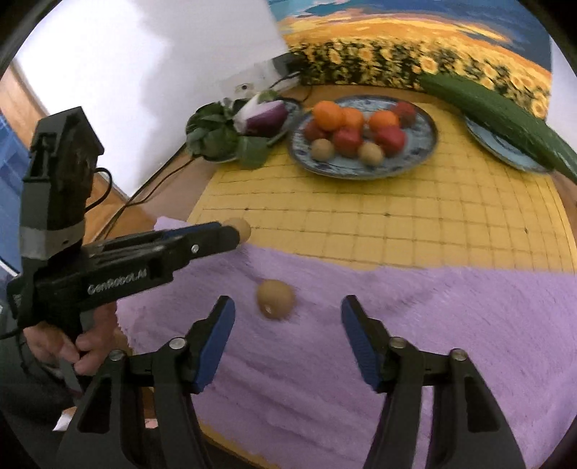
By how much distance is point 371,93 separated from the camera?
29.7cm

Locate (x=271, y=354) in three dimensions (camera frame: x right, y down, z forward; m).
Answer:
(-0.012, 0.075, 0.134)

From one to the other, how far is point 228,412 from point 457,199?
25.2 centimetres

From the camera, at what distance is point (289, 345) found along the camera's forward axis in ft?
0.438

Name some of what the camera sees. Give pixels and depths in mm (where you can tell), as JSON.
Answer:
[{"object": "cucumber", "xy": [505, 115]}, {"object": "eggplant", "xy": [265, 114], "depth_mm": 240}, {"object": "towel", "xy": [433, 325], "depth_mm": 108}, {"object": "yellow mat", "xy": [397, 224], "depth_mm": 163}]

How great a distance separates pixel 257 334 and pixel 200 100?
0.447m

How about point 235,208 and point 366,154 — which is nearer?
point 366,154

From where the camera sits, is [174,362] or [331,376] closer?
[174,362]

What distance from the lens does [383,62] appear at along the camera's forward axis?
256 mm

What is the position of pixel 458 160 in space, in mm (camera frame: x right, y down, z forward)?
(175, -84, 169)

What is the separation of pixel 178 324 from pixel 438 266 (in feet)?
0.733

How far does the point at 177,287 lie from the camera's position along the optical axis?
0.201 m

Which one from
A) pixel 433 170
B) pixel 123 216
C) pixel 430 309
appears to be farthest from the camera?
pixel 123 216

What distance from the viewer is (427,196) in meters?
0.164

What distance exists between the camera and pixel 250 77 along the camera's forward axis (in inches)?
14.31

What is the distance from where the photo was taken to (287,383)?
0.119 meters

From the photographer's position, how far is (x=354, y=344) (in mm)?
88

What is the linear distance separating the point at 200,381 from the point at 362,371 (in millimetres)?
61
